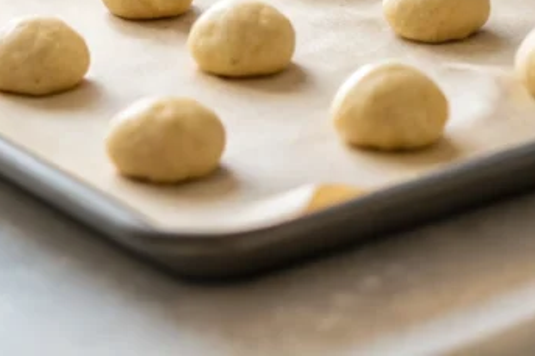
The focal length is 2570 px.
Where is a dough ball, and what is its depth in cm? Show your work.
Pixel: (165, 140)
Opposite edges: (104, 143), (224, 139)
Apparent size = √((224 - 104)² + (143 - 139)²) = 120 px
Actual size ≈ 4.2 cm
Depth = focal length × actual size / apparent size = 2570 × 4.2 / 120 = 90.0 cm
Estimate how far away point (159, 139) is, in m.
0.896
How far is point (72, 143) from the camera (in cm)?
95.2
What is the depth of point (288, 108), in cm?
98.2
